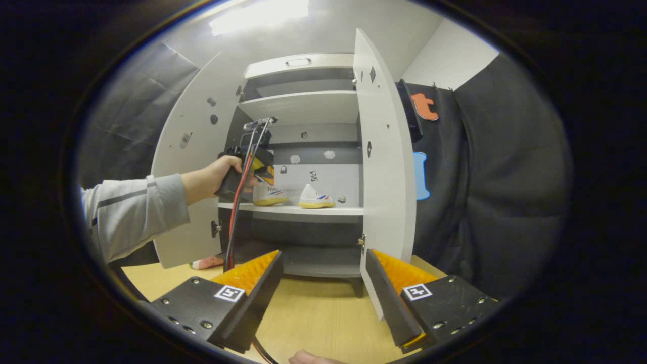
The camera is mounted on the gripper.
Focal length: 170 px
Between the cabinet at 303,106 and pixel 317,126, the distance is 168 mm.
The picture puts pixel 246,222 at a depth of 626 mm.
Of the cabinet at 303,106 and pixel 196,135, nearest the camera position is pixel 196,135.
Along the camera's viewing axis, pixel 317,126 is 739 mm out.
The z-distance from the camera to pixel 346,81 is 585 mm.
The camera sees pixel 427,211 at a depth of 799 mm.
